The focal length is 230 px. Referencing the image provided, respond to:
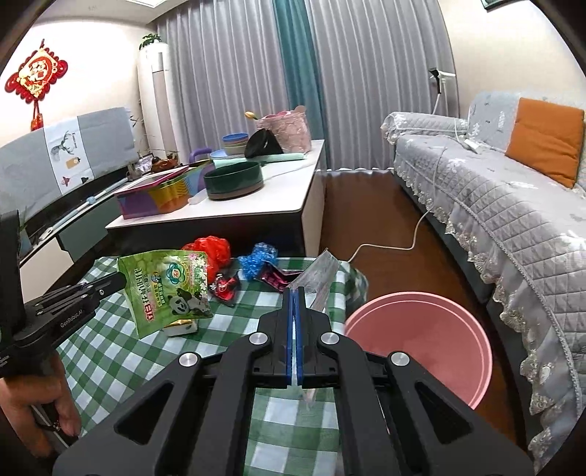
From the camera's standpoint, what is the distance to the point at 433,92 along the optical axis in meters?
1.484

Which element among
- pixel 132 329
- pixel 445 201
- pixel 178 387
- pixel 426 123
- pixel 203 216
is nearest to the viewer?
pixel 178 387

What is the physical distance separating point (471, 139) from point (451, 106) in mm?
667

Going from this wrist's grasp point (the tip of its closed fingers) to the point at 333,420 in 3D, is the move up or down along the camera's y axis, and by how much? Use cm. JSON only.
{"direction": "down", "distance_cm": 14.4}

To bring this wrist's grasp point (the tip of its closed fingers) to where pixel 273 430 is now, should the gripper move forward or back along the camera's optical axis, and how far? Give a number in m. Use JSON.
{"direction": "forward", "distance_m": 0.038}

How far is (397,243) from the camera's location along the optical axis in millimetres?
947

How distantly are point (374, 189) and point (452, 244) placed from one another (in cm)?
99.8

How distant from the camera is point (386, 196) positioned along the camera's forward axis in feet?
4.768

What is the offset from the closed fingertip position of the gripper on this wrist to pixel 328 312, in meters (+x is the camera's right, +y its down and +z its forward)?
(0.048, 0.064, 0.170)

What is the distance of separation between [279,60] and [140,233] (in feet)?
6.738

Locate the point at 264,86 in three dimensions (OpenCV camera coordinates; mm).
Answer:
(-276, -1483, 1795)

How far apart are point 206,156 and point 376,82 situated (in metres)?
1.750

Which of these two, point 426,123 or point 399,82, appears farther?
point 399,82

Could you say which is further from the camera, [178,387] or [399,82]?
[399,82]

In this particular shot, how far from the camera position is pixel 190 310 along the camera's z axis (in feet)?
0.799

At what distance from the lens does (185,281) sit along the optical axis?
24.0 cm

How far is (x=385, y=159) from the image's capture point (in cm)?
200.9

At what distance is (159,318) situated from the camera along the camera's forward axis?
22.1 centimetres

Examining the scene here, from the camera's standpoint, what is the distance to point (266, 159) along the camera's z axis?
0.785 m

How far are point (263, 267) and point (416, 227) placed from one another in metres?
0.964

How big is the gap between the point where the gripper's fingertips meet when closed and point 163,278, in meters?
0.185

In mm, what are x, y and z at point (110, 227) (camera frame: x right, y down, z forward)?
(-534, -38, 496)

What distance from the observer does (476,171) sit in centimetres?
51.2

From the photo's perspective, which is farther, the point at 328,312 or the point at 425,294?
the point at 425,294

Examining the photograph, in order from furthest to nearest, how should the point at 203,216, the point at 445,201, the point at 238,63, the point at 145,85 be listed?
the point at 238,63 → the point at 145,85 → the point at 445,201 → the point at 203,216

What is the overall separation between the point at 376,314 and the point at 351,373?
1.072 feet

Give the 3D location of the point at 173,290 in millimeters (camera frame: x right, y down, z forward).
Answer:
(-142, 60, 235)
